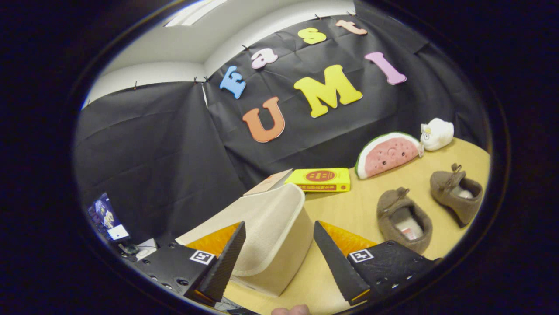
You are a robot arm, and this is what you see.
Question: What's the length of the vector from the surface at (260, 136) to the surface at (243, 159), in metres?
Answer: I'd say 0.255 metres.

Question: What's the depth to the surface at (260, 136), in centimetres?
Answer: Maybe 99.9 centimetres.

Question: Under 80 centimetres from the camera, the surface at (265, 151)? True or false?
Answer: false

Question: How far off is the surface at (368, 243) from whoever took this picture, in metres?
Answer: Maybe 0.078 metres.

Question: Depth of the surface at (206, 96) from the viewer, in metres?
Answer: It's 1.050 metres away.

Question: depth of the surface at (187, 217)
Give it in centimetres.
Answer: Looks like 72.8 centimetres.

